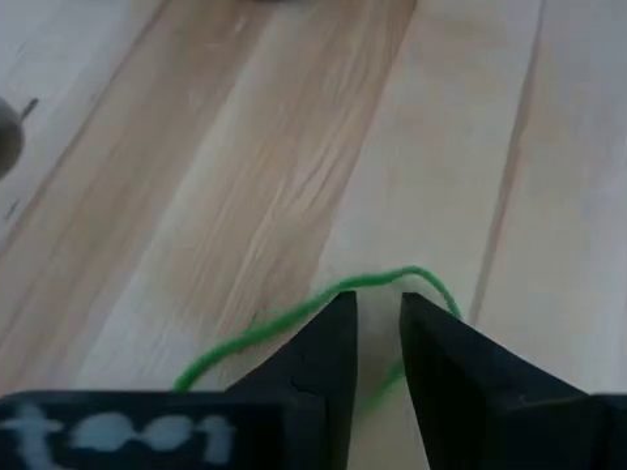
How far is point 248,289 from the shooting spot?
0.11m

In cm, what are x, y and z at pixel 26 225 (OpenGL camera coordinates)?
(-7.3, 0.2, -11.2)

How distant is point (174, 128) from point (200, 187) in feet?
0.07

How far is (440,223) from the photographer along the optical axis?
118mm

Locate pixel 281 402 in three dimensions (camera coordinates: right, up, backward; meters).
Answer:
(-0.003, -0.014, -0.036)

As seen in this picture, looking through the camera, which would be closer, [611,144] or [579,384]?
[579,384]

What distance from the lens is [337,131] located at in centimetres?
12.6

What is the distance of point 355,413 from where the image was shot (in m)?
0.10

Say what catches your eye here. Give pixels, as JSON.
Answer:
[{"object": "green rubber band", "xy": [301, 313]}]

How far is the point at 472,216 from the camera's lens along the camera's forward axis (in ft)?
0.39

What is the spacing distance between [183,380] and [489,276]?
0.271 feet

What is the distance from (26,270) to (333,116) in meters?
0.09

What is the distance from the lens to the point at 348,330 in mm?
84

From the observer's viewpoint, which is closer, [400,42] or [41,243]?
[41,243]

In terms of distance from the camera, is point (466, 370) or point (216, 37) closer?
point (466, 370)

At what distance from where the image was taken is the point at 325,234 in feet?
0.38

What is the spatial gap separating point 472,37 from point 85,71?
0.407ft

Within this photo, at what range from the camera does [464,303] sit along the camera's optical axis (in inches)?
4.33
